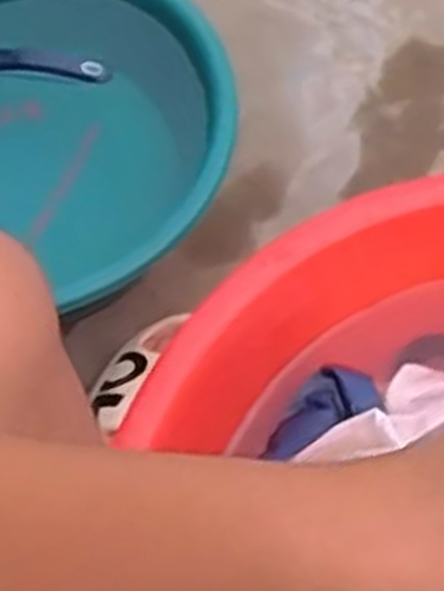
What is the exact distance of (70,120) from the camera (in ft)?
2.804

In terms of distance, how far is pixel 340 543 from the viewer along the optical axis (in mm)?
212

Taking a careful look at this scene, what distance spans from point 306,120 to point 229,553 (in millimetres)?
726

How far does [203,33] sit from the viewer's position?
0.792 metres

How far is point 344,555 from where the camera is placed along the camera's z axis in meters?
0.210

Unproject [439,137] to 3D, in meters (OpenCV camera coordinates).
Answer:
(0.201, -0.145, 0.906)

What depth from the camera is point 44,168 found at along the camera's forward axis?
87.7 centimetres

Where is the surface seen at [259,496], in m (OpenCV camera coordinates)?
(0.008, 0.042, 0.225)

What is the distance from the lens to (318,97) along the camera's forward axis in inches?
36.20

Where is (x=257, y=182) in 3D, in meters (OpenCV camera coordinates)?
(0.031, -0.099, 0.877)

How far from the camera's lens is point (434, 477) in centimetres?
21.2

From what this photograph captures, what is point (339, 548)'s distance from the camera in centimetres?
21.1

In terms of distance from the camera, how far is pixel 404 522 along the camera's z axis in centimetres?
20.8
